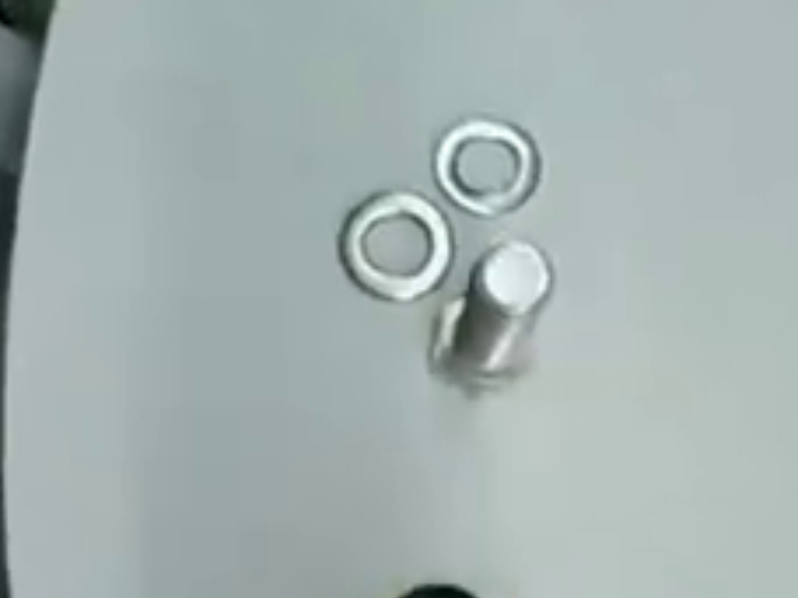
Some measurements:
Does the washer near (400, 204) surpass 50 millimeters in width? Return a boolean.
Answer:
false
How far away from the viewer does the washer near (400, 204) sit? Roughly is fine.
Answer:
247 millimeters, roughly.
